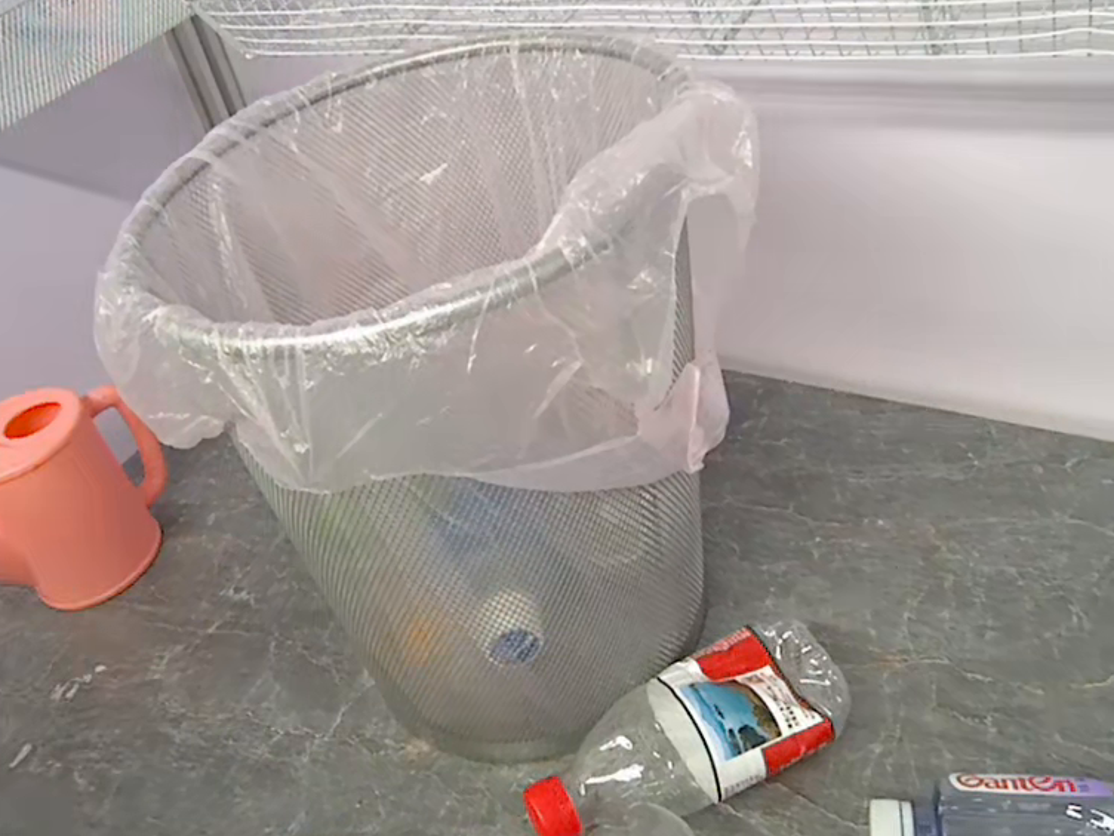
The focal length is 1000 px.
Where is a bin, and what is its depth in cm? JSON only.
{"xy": [556, 606], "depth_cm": 47.4}
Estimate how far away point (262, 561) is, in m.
0.724
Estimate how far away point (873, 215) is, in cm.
65.4
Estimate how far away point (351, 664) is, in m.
0.637
